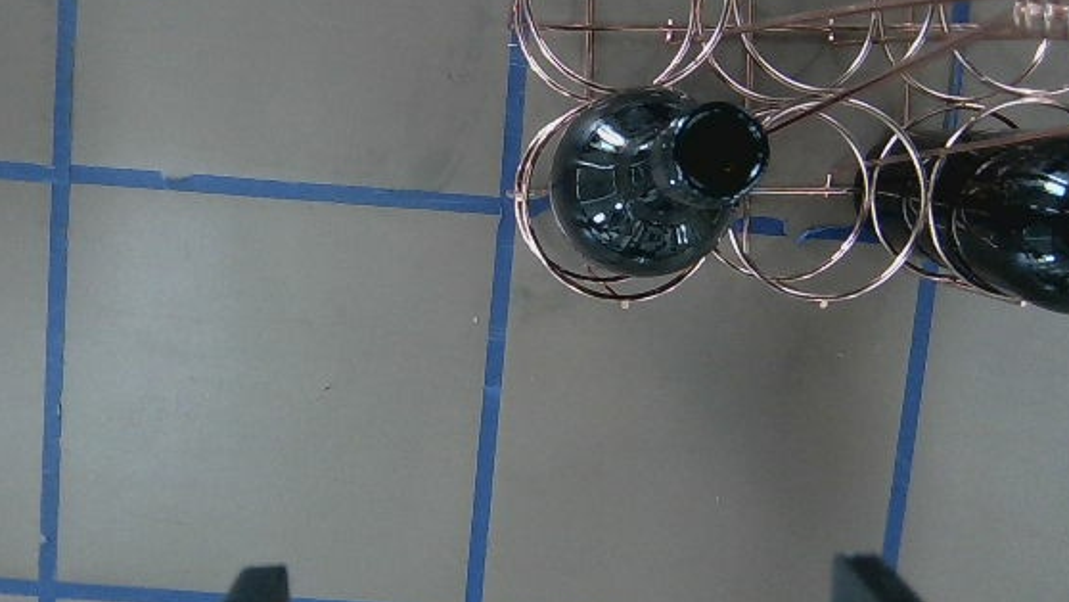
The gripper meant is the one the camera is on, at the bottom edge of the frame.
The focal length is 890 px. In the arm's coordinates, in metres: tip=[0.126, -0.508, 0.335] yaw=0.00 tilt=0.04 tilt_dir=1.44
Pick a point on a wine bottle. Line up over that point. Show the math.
Wine bottle: pixel (658, 165)
Going straight down, the gripper lands at: (509, 325)
Offset right in the picture ≈ 0.036 m
Offset up in the picture ≈ 0.078 m
Picture right, in the arm's axes = (cos(yaw), sin(yaw)) = (cos(0.00), sin(0.00)) = (1.000, 0.000)
Picture up, in the arm's axes = (-sin(yaw), cos(yaw)) = (0.000, 1.000)
Move = offset right × picture right + offset up × picture up = 0.036 × (1.000, 0.000) + 0.078 × (0.000, 1.000) = (0.036, 0.078) m
Target = tip + move = (0.126, -0.508) + (0.036, 0.078) = (0.162, -0.430) m
Distance to move = √(0.036² + 0.078²) = 0.086 m
Lined up before the move (within 0.02 m)? 0.086 ≥ 0.02, so no
